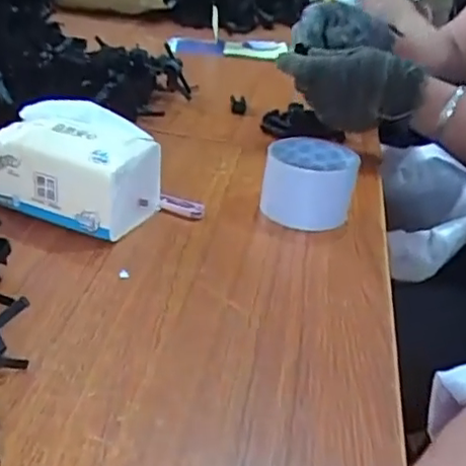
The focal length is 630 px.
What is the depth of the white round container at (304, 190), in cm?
62.3
